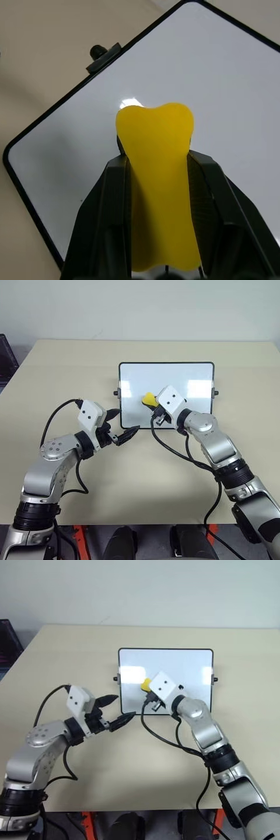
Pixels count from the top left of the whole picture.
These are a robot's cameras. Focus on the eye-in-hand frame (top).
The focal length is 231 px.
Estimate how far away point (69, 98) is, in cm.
17.7
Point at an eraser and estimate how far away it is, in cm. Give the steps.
Position in the image: (155, 152)
Opposite edges: (153, 108), (162, 264)
Apparent size = sqrt((162 - 153)^2 + (264 - 108)^2) = 156 px
True size ≈ 6.4 cm
Distance = focal length * true size / apparent size = 231 * 6.4 / 156 = 9.5 cm
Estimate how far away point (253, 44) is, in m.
0.163
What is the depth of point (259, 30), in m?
0.167
